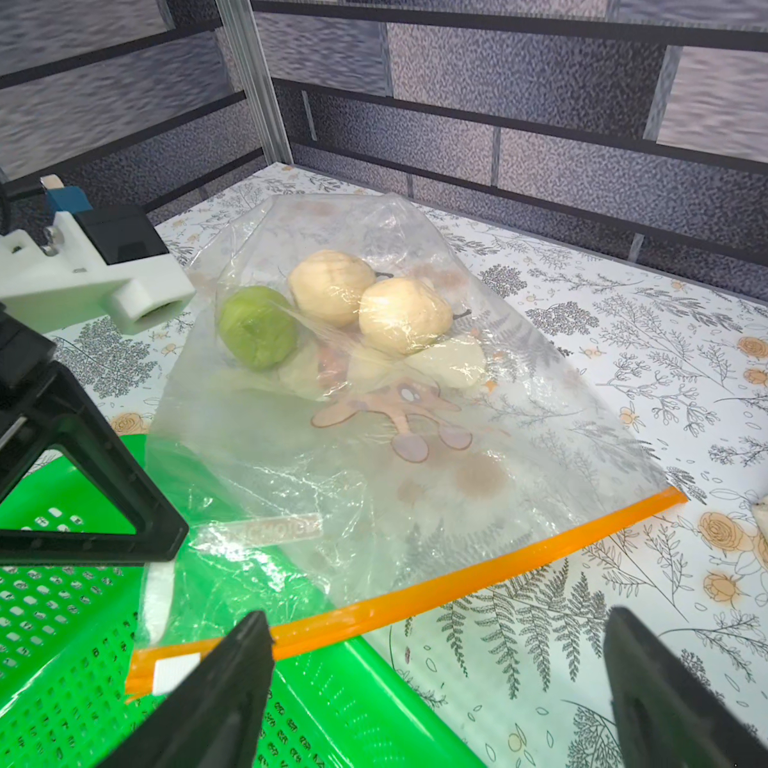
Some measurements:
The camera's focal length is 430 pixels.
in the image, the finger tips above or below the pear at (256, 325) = below
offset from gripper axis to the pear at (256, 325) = 15.9 cm left, 3.7 cm down
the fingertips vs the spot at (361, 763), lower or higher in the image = higher
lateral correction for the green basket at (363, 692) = left
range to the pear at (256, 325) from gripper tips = 34.3 cm
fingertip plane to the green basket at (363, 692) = 4.5 cm
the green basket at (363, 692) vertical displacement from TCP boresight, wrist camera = 9.9 cm down
